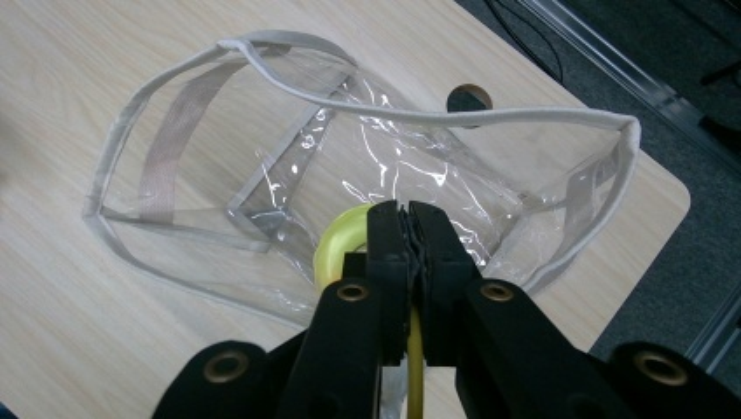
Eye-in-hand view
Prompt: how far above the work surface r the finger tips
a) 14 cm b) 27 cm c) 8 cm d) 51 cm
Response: b

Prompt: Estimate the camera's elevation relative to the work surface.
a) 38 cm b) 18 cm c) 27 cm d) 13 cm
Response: a

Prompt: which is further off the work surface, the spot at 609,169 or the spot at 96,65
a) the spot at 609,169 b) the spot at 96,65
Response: a

